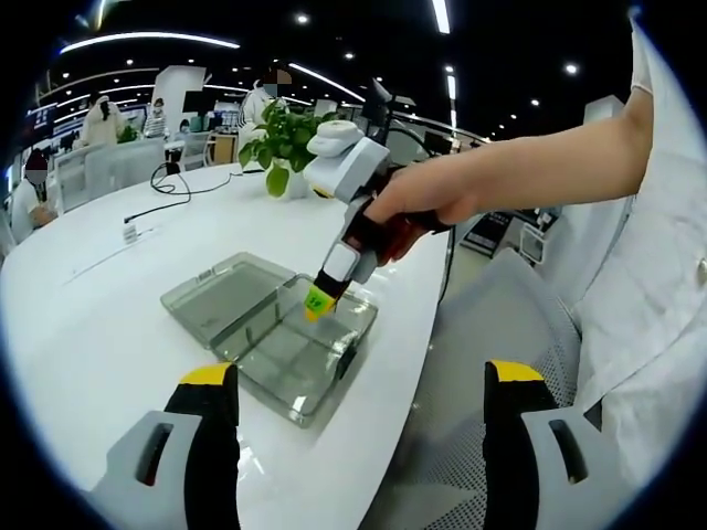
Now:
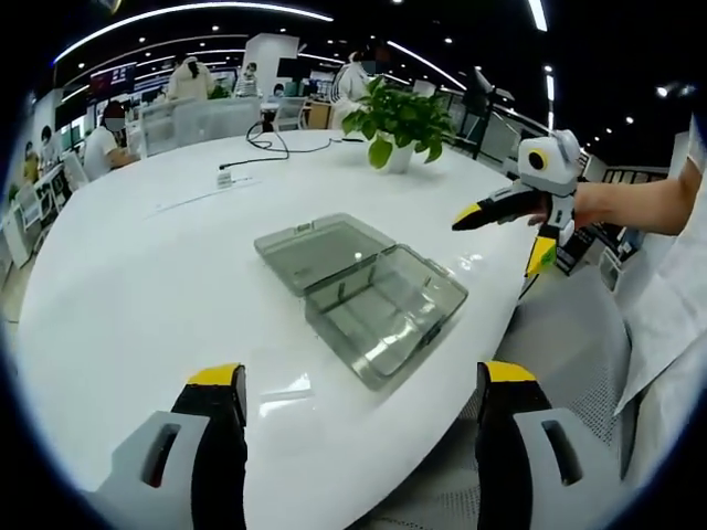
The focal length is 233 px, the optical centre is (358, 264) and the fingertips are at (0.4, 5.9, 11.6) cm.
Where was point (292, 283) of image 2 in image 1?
[200, 336]
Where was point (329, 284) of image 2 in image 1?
[236, 330]
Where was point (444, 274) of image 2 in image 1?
[350, 295]
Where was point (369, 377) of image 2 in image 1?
[296, 415]
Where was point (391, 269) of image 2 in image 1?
[295, 302]
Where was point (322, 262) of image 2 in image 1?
[227, 308]
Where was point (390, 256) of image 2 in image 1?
[293, 288]
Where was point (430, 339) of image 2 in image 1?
[346, 365]
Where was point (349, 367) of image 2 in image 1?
[273, 409]
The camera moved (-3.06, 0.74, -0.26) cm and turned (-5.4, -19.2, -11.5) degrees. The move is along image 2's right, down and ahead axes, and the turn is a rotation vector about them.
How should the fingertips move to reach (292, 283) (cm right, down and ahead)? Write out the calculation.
In image 1: (200, 336)
Lens distortion: too large to triangulate
Depth by eye ≈ 24.2 cm
Right of the camera ≈ -7.1 cm
Down from the camera ≈ 2.0 cm
Offset = (right, down, depth) - fingertips = (-7.1, 2.0, 24.2) - (0.4, 5.9, 11.6) = (-7.5, -3.9, 12.6) cm
If I closed now, would that point be between the fingertips? no
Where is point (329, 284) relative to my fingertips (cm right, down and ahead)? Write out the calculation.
In image 1: (236, 330)
Lens distortion: too large to triangulate
Depth by eye ≈ 25.3 cm
Right of the camera = (x - centre x) * depth / focal length = (329 - 358) * 25.3 / 233 = -3.1 cm
Down from the camera = (y - centre y) * depth / focal length = (284 - 264) * 25.3 / 233 = 2.2 cm
Offset = (right, down, depth) - fingertips = (-3.1, 2.2, 25.3) - (0.4, 5.9, 11.6) = (-3.5, -3.7, 13.7) cm
If I closed now, would that point be between the fingertips? no
